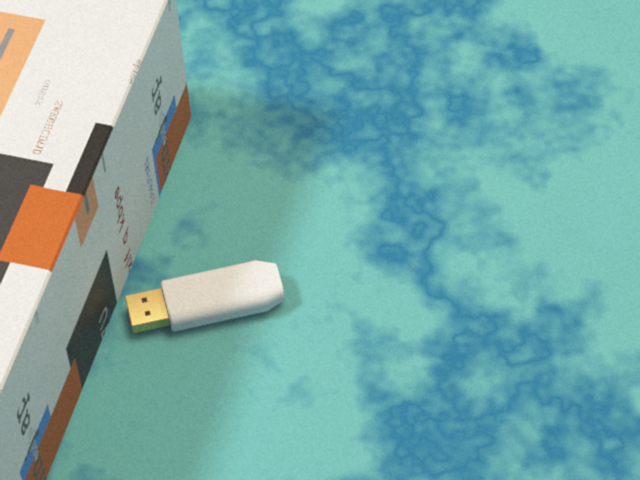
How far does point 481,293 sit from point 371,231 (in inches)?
1.70

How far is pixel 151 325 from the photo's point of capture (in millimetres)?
686

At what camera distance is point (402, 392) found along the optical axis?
2.209 ft

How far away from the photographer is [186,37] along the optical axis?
765mm

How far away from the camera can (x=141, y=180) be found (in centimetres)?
69.7

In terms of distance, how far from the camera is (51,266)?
625 millimetres

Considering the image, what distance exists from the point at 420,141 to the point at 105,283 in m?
0.123

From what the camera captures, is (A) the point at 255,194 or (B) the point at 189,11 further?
(B) the point at 189,11

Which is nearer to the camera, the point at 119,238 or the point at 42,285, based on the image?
the point at 42,285

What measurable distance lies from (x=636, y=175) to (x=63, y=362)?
0.665ft

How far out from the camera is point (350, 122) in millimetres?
739

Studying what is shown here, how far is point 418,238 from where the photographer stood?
27.90 inches

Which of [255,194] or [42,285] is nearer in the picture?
[42,285]

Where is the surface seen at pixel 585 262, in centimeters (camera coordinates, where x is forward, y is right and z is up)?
(70.0, 8.5, -0.7)

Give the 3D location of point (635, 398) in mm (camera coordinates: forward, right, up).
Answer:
(669, 97, -49)

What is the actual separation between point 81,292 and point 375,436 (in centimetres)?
10.0

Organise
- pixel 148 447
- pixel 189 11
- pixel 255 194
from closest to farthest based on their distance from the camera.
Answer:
pixel 148 447, pixel 255 194, pixel 189 11

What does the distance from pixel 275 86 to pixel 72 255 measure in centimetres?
13.6

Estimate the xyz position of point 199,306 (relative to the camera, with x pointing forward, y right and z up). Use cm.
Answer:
(68.4, -3.8, -2.1)

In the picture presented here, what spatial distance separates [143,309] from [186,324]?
1.5 centimetres

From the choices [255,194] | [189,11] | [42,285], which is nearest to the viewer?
[42,285]

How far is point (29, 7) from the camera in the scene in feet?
2.251

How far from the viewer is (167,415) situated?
672 millimetres
